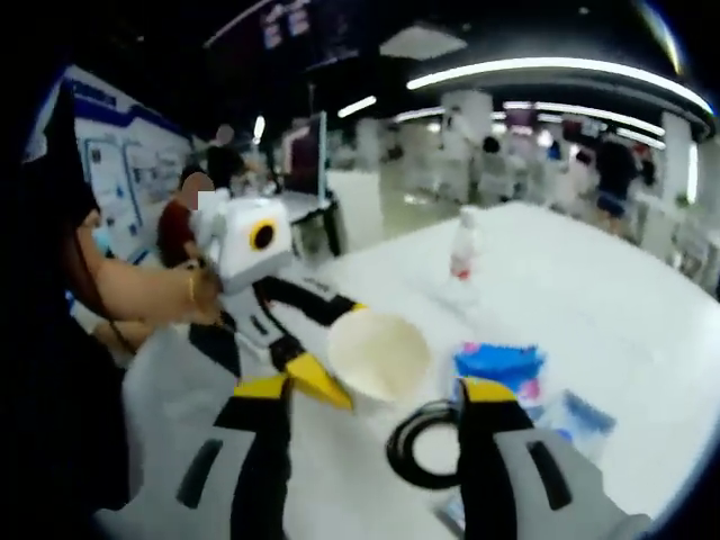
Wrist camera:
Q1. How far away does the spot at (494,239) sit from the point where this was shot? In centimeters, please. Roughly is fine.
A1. 64

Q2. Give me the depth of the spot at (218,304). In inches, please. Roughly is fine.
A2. 7

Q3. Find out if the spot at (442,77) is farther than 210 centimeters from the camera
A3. Yep.

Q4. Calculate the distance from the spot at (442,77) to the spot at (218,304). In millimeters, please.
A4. 4870

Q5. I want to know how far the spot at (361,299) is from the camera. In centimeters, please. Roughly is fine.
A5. 47

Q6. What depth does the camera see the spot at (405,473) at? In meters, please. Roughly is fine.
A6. 0.19

